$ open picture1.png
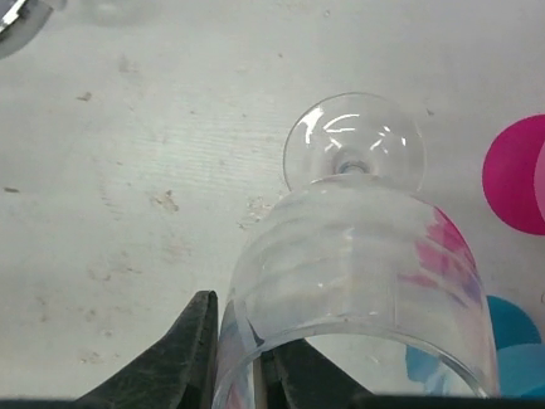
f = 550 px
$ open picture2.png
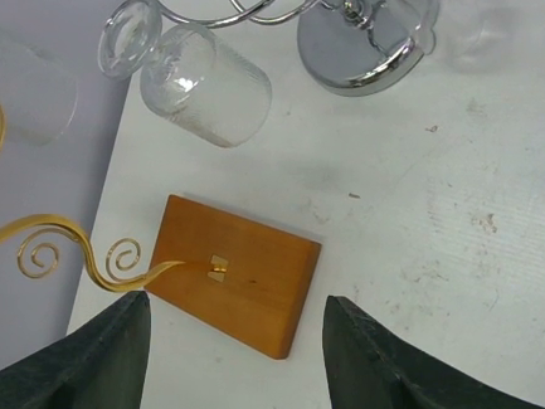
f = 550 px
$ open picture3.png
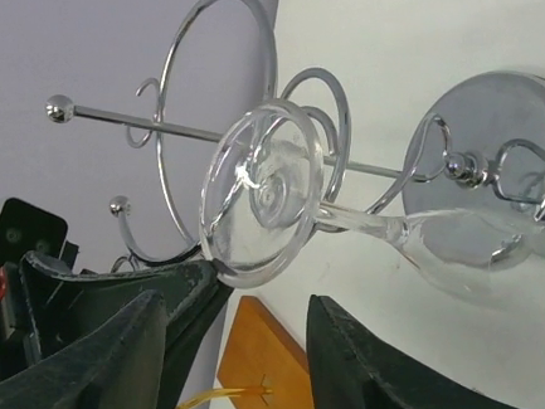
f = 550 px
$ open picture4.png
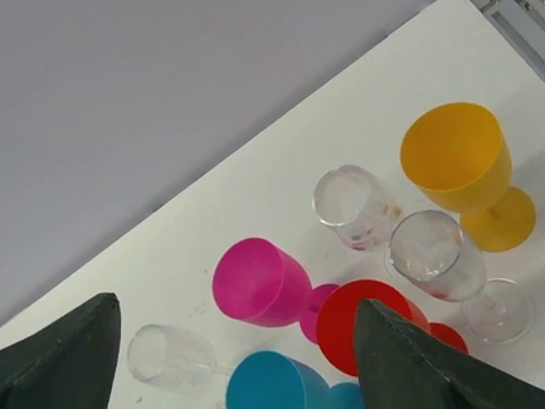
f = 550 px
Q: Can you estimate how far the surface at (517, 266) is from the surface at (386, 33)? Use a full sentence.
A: A string stretched from the surface at (386, 33) to the surface at (517, 266) would measure 37.7cm.
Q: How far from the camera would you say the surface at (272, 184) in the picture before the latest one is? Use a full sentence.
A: The surface at (272, 184) in the picture before the latest one appears at a camera distance of 20.3cm.
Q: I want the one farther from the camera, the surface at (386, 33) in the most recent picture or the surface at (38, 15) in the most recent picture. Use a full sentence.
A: When the surface at (386, 33) in the most recent picture and the surface at (38, 15) in the most recent picture are compared by camera distance, the farther is the surface at (386, 33) in the most recent picture.
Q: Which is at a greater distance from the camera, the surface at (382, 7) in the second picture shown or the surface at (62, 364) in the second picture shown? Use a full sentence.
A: Between the surface at (382, 7) in the second picture shown and the surface at (62, 364) in the second picture shown, the one lying at greater depth is the surface at (382, 7) in the second picture shown.
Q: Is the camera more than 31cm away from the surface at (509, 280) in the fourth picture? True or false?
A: true
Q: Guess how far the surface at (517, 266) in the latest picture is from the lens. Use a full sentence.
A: The estimated depth of the surface at (517, 266) in the latest picture from the camera is 55.7cm.
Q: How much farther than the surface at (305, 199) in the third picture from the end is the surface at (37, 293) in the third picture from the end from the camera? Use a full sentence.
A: Relative to the camera, the surface at (37, 293) in the third picture from the end is deeper than the surface at (305, 199) in the third picture from the end by 19.0cm.
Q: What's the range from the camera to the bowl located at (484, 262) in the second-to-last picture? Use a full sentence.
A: Measured from the camera, the bowl located at (484, 262) in the second-to-last picture is 39.7cm away.
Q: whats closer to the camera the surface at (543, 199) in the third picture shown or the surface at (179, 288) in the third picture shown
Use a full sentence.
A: Between the surface at (543, 199) in the third picture shown and the surface at (179, 288) in the third picture shown, the lens is nearest to the surface at (179, 288) in the third picture shown.
